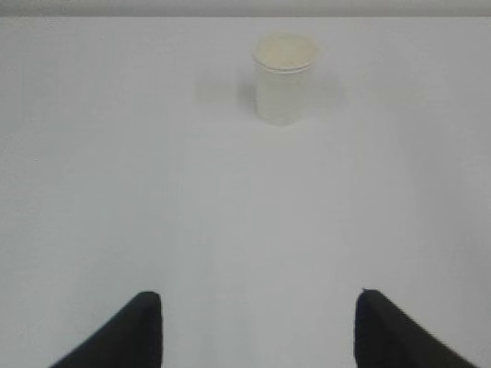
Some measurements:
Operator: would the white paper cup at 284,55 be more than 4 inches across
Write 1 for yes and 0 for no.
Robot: 0
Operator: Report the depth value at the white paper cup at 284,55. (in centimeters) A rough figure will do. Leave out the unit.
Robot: 52
